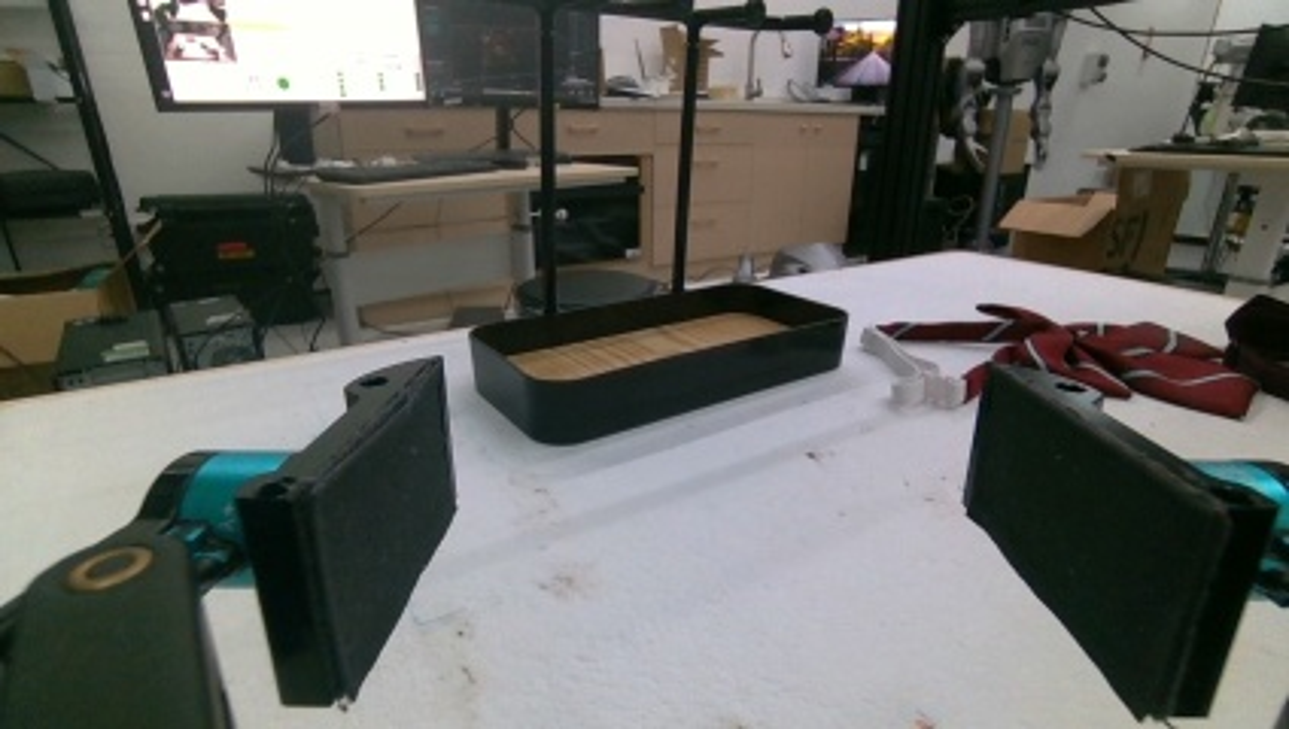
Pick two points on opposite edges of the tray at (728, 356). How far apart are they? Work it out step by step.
Actual span ≈ 19.6 cm
Opposite edges: (483, 392), (842, 331)
Span in the image = √((842 - 483)² + (392 - 331)²) = 364 px
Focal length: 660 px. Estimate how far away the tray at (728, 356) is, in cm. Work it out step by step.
Distance = focal length × actual span / span in the image = 660 × 19.6 / 364 = 35.5 cm
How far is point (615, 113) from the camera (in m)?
2.76
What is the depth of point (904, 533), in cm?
22.9
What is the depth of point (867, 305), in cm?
50.7
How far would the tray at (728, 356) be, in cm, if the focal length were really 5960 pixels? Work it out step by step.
Distance = focal length × actual span / span in the image = 5960 × 19.6 / 364 = 320.9 cm
